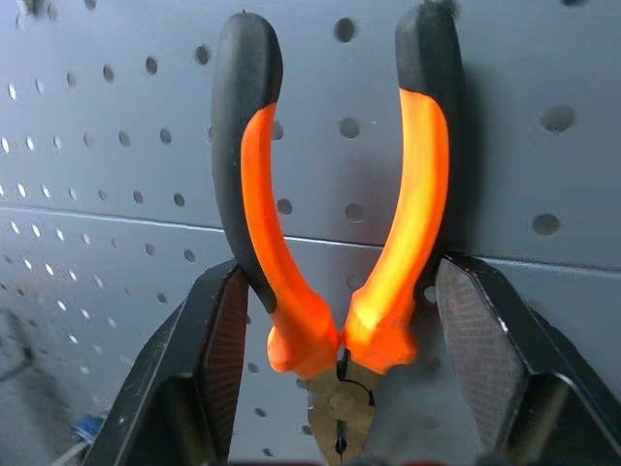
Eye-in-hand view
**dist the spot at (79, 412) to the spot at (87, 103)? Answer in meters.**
0.215

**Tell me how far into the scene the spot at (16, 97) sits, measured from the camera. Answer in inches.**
6.8

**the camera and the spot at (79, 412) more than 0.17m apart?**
Yes

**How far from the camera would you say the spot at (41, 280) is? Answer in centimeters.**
22.1

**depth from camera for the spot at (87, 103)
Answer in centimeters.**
15.0

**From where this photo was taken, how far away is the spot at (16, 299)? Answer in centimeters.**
24.6

